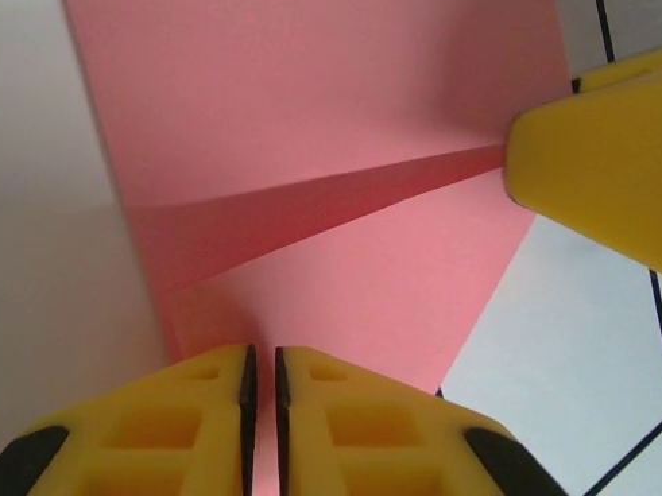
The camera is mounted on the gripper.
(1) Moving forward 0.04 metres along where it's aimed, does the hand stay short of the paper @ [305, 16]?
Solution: Yes
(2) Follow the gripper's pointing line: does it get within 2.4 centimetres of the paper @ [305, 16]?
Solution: No
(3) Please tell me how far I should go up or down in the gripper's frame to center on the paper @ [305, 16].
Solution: 0.051 metres up
